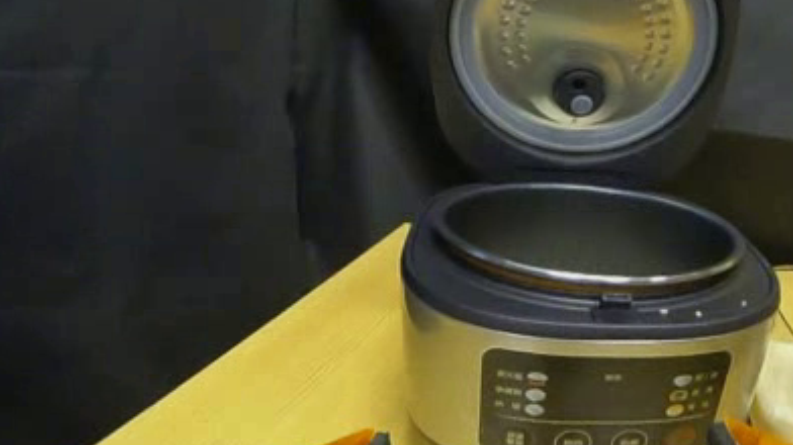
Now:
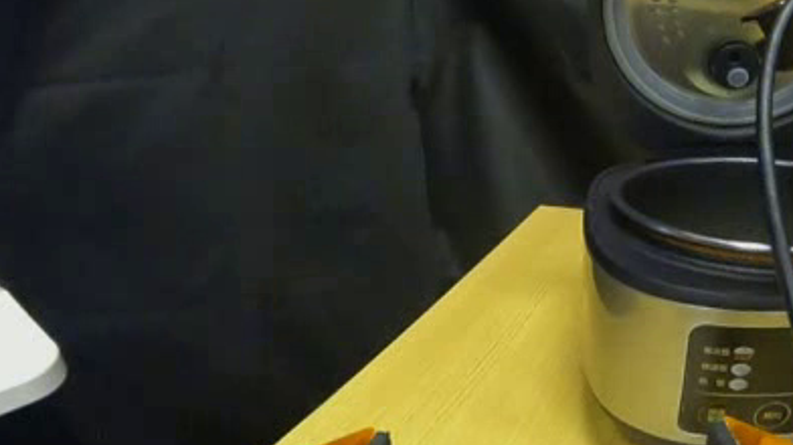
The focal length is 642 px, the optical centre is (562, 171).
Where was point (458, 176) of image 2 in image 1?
[329, 188]
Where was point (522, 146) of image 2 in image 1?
[394, 162]
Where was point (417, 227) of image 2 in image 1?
[284, 237]
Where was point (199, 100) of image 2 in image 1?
[78, 96]
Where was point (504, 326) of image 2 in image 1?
[343, 341]
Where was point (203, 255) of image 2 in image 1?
[72, 254]
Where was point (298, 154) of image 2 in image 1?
[168, 158]
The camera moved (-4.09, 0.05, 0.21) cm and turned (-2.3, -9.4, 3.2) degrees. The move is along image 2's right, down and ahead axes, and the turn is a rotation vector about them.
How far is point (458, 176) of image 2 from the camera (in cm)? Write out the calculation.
Match in image 1: (329, 188)
Lens distortion: too large to triangulate
Depth: about 92.4 cm
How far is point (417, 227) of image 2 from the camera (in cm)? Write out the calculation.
Match in image 1: (284, 237)
Lens distortion: too large to triangulate
Depth: about 93.8 cm
